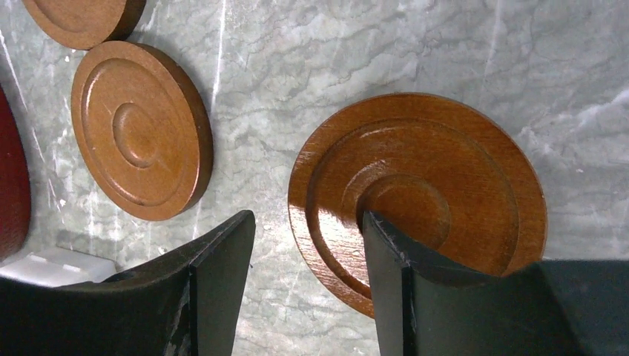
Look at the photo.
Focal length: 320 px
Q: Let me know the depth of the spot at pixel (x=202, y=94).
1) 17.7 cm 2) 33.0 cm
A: 1
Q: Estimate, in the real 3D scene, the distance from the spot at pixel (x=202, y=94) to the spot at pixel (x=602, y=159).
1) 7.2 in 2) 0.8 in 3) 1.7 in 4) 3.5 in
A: 1
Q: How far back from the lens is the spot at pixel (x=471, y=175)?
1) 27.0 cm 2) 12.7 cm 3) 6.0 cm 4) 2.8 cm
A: 2
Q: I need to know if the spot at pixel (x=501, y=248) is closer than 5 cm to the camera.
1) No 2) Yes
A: 1
